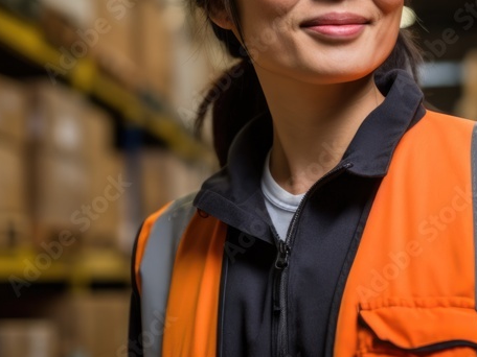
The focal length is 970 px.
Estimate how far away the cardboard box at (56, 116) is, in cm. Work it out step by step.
Edges: (56, 83), (56, 149)
Physical size ≈ 29.9 cm
Size in pixels = 149 - 83 = 66 px
Depth = focal length × physical size / size in pixels = 970 × 29.9 / 66 = 439.4 cm
